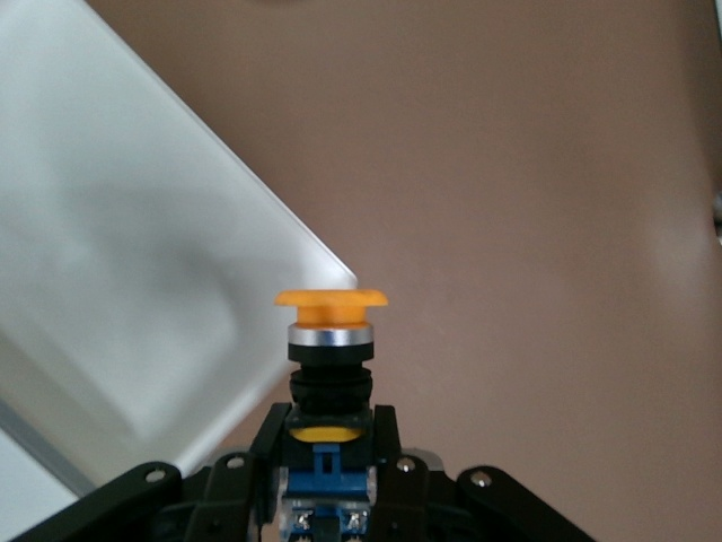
Prompt: Pick the nearer of the button at 332,339 and the spot at pixel 38,137.
Response: The button at 332,339

Prompt: Looking at this photo, what's the depth of the spot at pixel 71,34 in meters? A rough figure will do.
Response: 0.26m

Prompt: Which of the spot at pixel 493,278 and the spot at pixel 329,365 is the camera farther from?
Response: The spot at pixel 493,278

Prompt: Does the spot at pixel 253,115 lie beyond 0.7m of the camera?
Response: No

Prompt: How far do you reckon the button at 332,339 is from the spot at pixel 379,87 in meters? A rough figure will do.
Response: 0.41m

